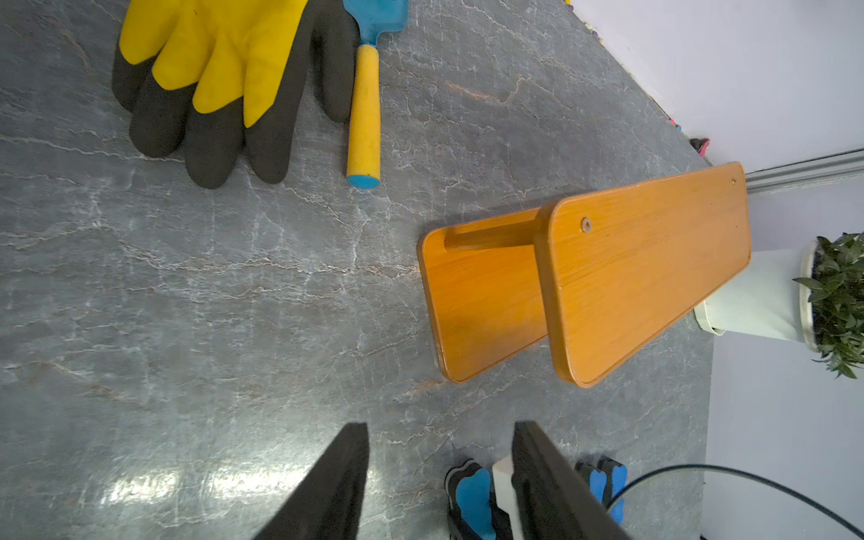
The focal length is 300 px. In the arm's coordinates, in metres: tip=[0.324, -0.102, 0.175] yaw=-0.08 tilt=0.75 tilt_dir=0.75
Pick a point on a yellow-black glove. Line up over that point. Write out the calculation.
Yellow-black glove: at (211, 55)
Where the gripper would land: (324, 350)
Offset right in the picture ≈ -0.073 m
Offset up in the picture ≈ 0.173 m
Picture right, in the arm's axes = (cos(yaw), sin(yaw)) = (cos(-0.08), sin(-0.08)) = (0.997, -0.080)
Picture up, in the arm's axes = (-sin(yaw), cos(yaw)) = (0.080, 0.997)
Move = offset right * picture right + offset up * picture up = -0.073 * (0.997, -0.080) + 0.173 * (0.080, 0.997) = (-0.059, 0.178) m
Goal = tip + move = (0.324, -0.102) + (-0.059, 0.178) = (0.265, 0.076) m
Distance to move = sqrt((-0.059)^2 + 0.178^2) = 0.188 m
Lined up already (within 0.02 m)? 0.188 >= 0.02, so no
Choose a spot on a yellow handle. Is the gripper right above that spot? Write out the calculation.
Yellow handle: at (364, 137)
Where the gripper would land: (324, 350)
Offset right in the picture ≈ 0.021 m
Offset up in the picture ≈ 0.148 m
Picture right, in the arm's axes = (cos(yaw), sin(yaw)) = (cos(-0.08), sin(-0.08)) = (0.997, -0.080)
Picture up, in the arm's axes = (-sin(yaw), cos(yaw)) = (0.080, 0.997)
Move = offset right * picture right + offset up * picture up = 0.021 * (0.997, -0.080) + 0.148 * (0.080, 0.997) = (0.033, 0.146) m
Goal = tip + move = (0.324, -0.102) + (0.033, 0.146) = (0.357, 0.044) m
Distance to move = sqrt(0.033^2 + 0.146^2) = 0.150 m
Lined up (within 0.02 m)? 0.150 >= 0.02, so no
